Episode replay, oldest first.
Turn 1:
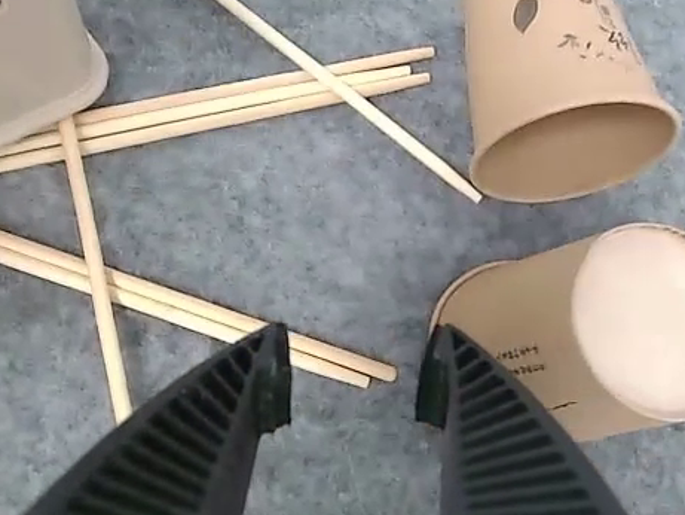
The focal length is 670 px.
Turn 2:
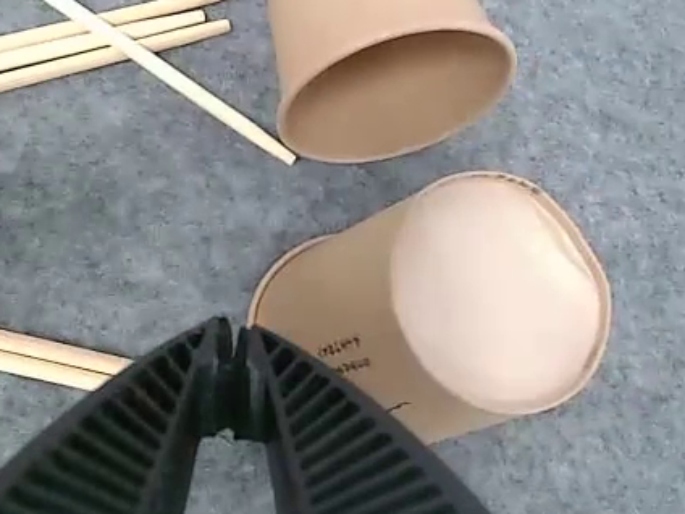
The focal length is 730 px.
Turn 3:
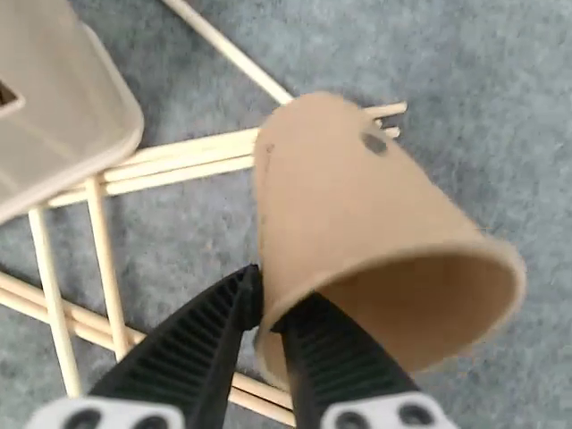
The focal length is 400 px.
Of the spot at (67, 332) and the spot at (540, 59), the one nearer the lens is the spot at (67, 332).
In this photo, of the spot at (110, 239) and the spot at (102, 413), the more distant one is the spot at (110, 239).
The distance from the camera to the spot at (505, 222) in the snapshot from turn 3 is 20 centimeters.
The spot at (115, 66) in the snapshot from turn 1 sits 27 centimeters from the camera.
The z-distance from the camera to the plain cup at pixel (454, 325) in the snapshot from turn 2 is 15 centimeters.
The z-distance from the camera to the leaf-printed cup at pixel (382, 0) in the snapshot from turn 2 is 20 centimeters.
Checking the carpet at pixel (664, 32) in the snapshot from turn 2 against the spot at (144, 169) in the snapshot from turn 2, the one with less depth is the spot at (144, 169) in the snapshot from turn 2.
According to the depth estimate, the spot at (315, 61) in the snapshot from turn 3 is 20 centimeters from the camera.
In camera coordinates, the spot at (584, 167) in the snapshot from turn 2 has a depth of 29 centimeters.
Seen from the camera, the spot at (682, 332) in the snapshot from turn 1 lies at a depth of 18 centimeters.
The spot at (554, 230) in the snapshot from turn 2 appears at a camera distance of 17 centimeters.
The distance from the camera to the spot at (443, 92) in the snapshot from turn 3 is 20 centimeters.
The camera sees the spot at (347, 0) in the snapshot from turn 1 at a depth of 29 centimeters.
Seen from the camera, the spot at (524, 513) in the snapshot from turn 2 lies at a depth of 24 centimeters.
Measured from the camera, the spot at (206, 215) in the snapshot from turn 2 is 23 centimeters away.
